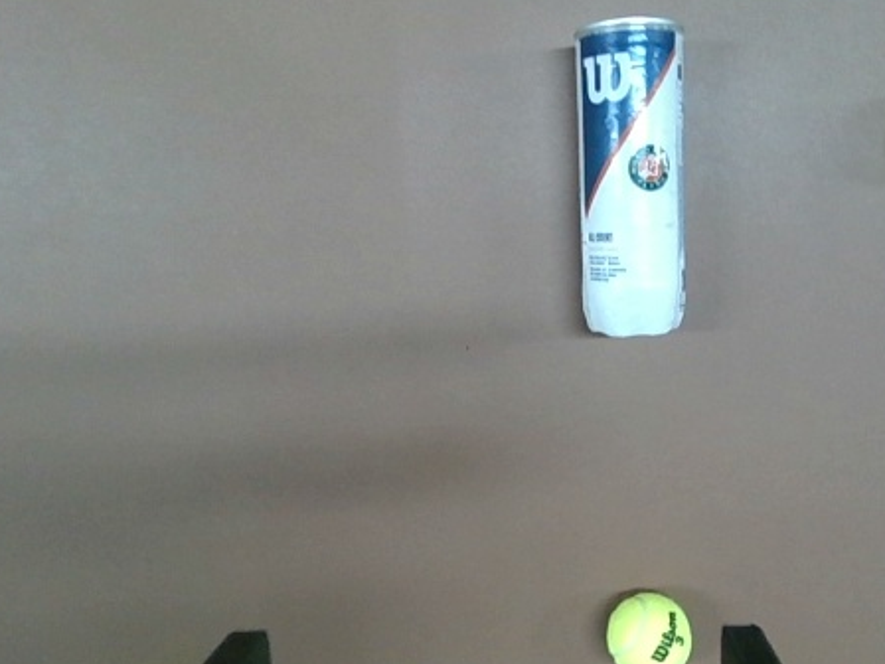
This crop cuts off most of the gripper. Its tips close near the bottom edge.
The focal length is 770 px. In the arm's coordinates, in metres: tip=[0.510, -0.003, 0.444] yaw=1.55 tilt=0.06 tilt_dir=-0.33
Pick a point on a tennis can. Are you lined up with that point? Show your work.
Tennis can: pixel (631, 178)
Where the gripper would land: (539, 338)
Offset right in the image ≈ 0.064 m
Offset up in the image ≈ 0.117 m
Image right, in the arm's axes = (cos(yaw), sin(yaw)) = (cos(1.55), sin(1.55)) = (0.021, 1.000)
Image up, in the arm's axes = (-sin(yaw), cos(yaw)) = (-1.000, 0.021)
Move = offset right · image right + offset up · image up = 0.064 · (0.021, 1.000) + 0.117 · (-1.000, 0.021) = (-0.116, 0.066) m
New position = tip + move = (0.510, -0.003) + (-0.116, 0.066) = (0.394, 0.063) m
Length of the move = √((-0.116)² + 0.066²) = 0.133 m
Lined up (within 0.02 m)? 0.133 ≥ 0.02, so no
